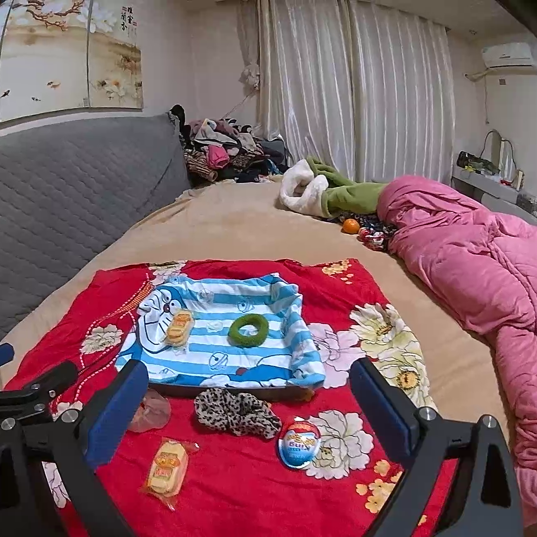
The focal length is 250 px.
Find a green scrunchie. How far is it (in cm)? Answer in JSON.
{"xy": [249, 329], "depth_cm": 48.8}
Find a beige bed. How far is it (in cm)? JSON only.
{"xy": [236, 223], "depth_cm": 98.8}
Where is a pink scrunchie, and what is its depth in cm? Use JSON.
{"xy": [150, 411], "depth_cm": 32.2}
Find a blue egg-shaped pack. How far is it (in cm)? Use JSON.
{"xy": [298, 440], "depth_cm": 26.9}
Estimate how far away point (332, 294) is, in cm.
52.2
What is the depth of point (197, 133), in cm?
176.7
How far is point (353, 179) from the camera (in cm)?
230.4
